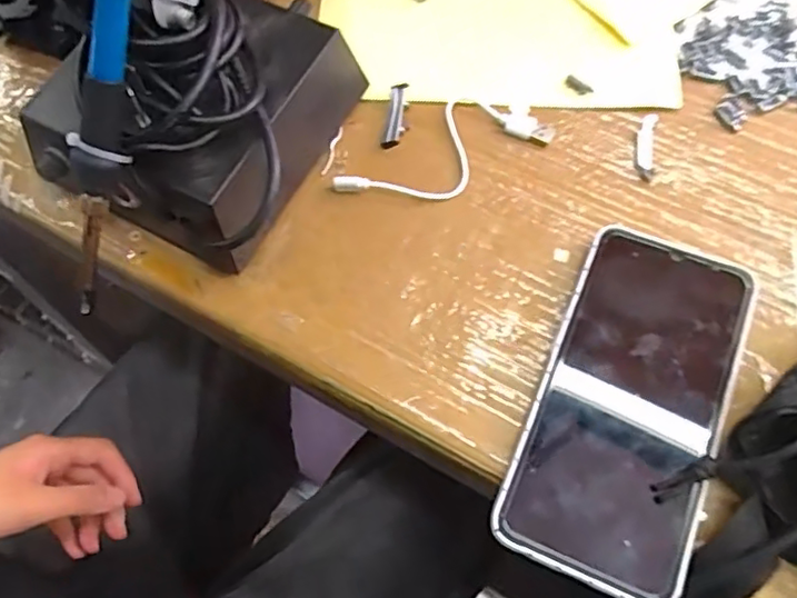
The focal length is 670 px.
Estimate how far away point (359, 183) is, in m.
0.367
